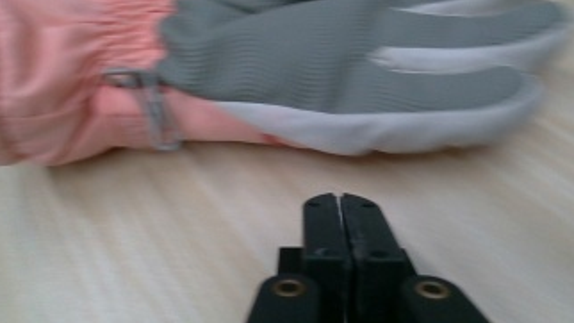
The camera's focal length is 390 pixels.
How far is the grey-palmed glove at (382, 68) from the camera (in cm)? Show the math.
Actual span ~ 13.0 cm
Opposite edges: (157, 68), (537, 68)
Span in the image = 537 - 157 = 380 px
Depth = focal length * actual span / span in the image = 390 * 13.0 / 380 = 13.3 cm
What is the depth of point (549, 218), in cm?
12.7
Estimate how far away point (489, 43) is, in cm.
13.1
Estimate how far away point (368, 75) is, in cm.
12.8
